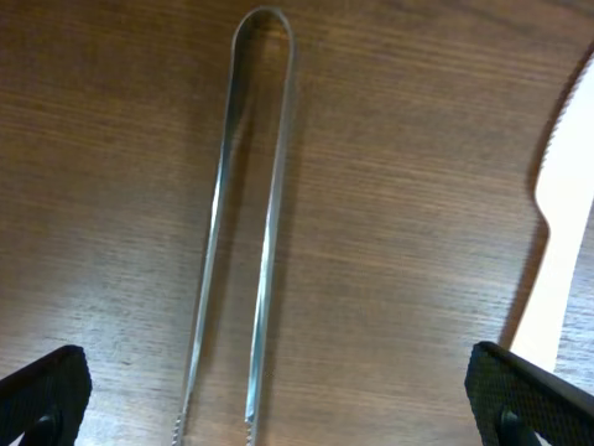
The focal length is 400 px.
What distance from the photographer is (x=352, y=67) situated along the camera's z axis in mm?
152

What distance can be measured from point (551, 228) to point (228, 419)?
7.14 inches

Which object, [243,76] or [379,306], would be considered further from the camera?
[379,306]

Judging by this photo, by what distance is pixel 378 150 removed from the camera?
16.3cm

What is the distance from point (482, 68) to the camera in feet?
0.501

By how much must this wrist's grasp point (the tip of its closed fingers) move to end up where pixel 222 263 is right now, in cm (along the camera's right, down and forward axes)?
(-2.9, -1.6, 8.5)

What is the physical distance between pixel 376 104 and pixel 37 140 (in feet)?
0.455

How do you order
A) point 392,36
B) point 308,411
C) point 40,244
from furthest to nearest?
point 308,411
point 40,244
point 392,36

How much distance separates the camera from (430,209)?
0.172 meters

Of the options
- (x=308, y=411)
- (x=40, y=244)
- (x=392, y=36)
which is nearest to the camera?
(x=392, y=36)

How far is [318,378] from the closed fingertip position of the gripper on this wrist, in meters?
0.117

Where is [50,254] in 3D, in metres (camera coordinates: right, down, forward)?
(-0.113, 0.014, 0.179)

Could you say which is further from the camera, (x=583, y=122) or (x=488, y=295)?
(x=488, y=295)

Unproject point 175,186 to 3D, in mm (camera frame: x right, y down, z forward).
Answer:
(-52, -15, 168)

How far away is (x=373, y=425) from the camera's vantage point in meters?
0.213

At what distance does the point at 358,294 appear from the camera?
0.186 m

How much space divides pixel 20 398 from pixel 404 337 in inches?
6.37

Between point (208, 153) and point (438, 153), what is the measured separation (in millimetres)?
93

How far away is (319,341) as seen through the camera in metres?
0.195

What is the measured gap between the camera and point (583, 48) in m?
0.150

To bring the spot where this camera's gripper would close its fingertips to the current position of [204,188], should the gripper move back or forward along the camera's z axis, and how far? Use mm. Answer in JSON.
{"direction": "forward", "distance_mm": 73}

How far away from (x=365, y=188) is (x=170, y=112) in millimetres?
85

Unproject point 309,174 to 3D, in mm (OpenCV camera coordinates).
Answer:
(5, -20, 166)

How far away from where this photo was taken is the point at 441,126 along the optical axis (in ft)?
0.525

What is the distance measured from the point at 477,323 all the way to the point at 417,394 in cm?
4.8

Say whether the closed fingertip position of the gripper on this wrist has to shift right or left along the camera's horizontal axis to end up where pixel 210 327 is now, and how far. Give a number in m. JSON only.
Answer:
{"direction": "left", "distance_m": 0.037}

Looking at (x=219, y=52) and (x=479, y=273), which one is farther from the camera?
(x=479, y=273)
